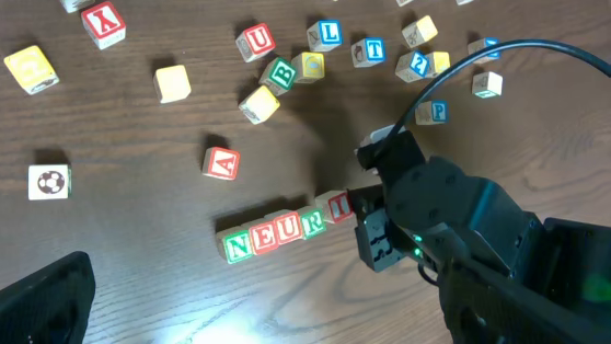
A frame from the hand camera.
> How far in the gripper's pointing direction does the blue-faced cube at (324, 37) lie beyond the fingertips? Give it in inches.
15.0
> What is the depth value of the yellow cube at (171, 82)? Give it in inches.
14.4
> What's the depth of the blue-lettered cube at (368, 54) in this frame? Give it in inches.
18.1
> Horizontal and vertical move so the jaws point at the blue-faced cube at (324, 37)? Give it in inches. Count left and up as positive.
(-3.0, +0.0)
> How far do the fingertips need to slide left or right to match up with the blue-lettered cube at (368, 54)? Give it in inches. Positive means left.
-5.4
> distance left right from fingers to the yellow cube at (171, 82)? Give it in inches. Count left as positive.
+3.7
